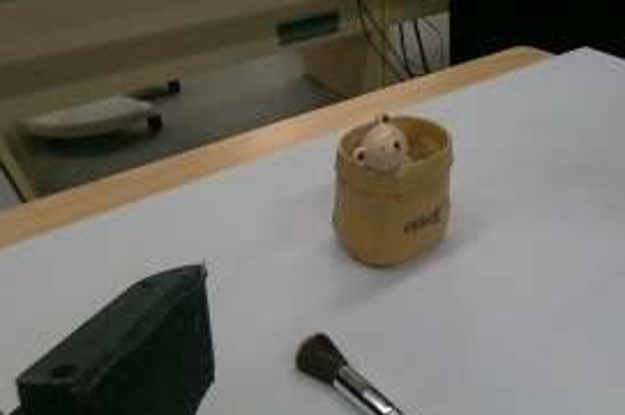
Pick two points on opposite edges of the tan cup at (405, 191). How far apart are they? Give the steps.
Physical size ≈ 7.6 cm
Endpoints: (336, 188), (449, 193)
Size in the image = √((449 − 336)² + (193 − 188)²) = 113 px
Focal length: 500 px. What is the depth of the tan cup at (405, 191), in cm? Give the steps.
Distance from the camera = focal length × physical size / size in the image = 500 × 7.6 / 113 = 33.6 cm
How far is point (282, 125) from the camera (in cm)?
56.5
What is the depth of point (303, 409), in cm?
26.8
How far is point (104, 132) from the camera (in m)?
1.850
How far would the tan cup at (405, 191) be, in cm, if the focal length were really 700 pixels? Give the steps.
Distance from the camera = focal length × physical size / size in the image = 700 × 7.6 / 113 = 47.1 cm
